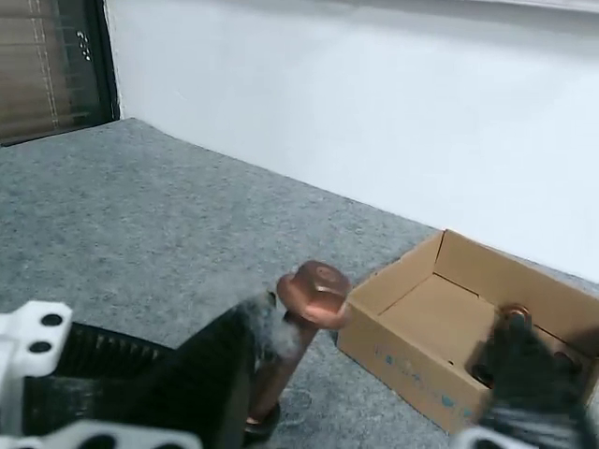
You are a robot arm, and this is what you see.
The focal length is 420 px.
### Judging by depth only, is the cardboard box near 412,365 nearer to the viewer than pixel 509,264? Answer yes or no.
Yes.

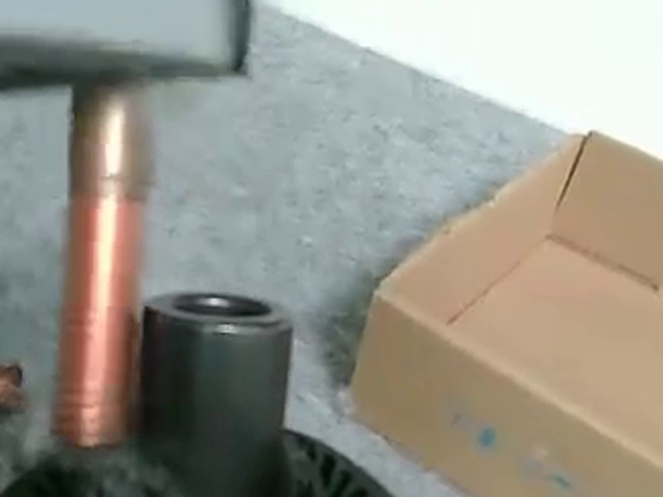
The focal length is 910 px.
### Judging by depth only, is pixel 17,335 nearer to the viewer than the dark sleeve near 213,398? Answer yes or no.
No.

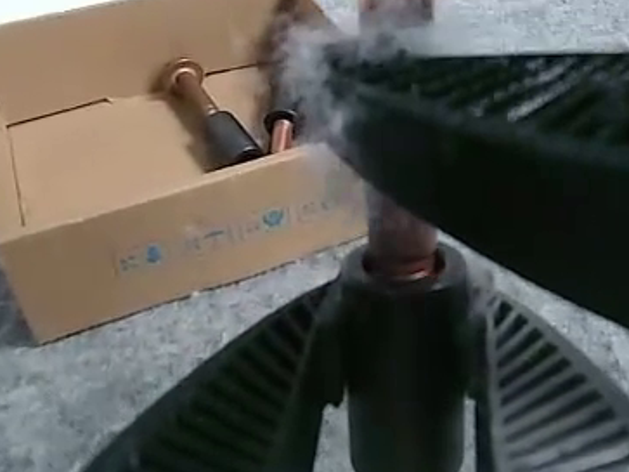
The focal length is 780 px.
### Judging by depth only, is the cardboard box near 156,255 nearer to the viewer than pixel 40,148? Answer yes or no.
Yes.

